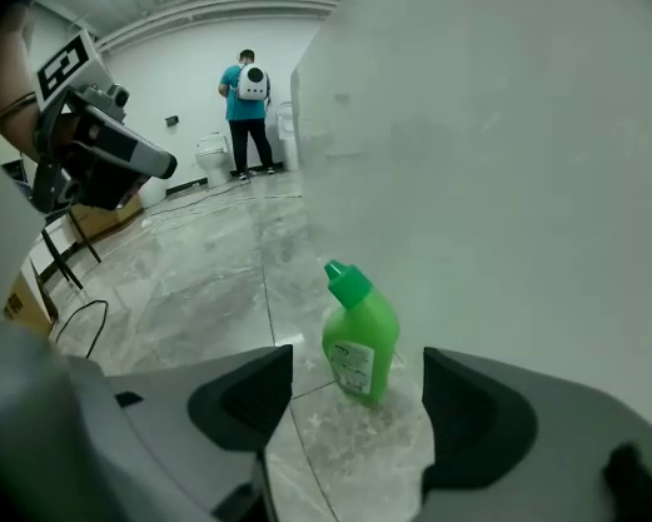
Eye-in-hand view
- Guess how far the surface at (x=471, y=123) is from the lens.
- 3.4 inches
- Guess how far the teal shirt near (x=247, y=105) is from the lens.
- 73.7 inches
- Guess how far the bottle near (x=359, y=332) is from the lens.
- 6.2 inches
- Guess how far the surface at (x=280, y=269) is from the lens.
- 22.9 inches
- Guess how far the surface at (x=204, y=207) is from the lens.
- 54.3 inches
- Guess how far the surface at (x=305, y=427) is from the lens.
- 9.3 inches
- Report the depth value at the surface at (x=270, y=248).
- 27.5 inches
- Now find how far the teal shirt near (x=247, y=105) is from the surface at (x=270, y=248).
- 91.2 inches
